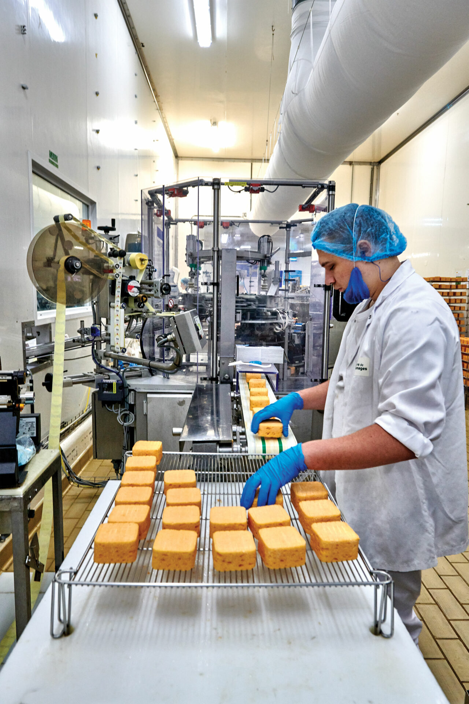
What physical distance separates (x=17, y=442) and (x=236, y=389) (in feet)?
4.88

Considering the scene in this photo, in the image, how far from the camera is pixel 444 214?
6.91 meters

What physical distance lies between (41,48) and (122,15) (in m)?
2.71

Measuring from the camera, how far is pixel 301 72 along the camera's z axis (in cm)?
314

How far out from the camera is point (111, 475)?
3.43 meters

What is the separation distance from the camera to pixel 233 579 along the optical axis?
0.87 meters

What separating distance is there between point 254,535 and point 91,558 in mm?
367

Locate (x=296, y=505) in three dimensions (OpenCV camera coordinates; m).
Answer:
(0.16, 0.41, 1.08)

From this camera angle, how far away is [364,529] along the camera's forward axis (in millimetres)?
1271

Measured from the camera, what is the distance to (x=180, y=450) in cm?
184

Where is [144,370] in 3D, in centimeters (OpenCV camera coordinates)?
(-76, 15, 343)

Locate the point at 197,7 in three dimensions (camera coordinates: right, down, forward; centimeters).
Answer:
(-37, -347, 409)

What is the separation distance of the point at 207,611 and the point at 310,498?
15.5 inches

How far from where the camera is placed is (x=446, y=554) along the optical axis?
1246 mm

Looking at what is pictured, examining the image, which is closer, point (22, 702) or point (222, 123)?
point (22, 702)

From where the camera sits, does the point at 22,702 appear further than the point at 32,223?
No

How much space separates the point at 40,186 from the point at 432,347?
2.75 metres

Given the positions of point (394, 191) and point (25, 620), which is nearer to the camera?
point (25, 620)

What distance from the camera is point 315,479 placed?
1290 mm

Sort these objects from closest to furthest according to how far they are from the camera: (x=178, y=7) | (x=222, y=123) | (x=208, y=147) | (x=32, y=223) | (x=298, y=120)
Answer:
(x=32, y=223)
(x=298, y=120)
(x=178, y=7)
(x=222, y=123)
(x=208, y=147)

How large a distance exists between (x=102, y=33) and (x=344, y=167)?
22.2 feet

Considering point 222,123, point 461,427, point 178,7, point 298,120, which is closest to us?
point 461,427

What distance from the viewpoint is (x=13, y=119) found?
2.20 metres
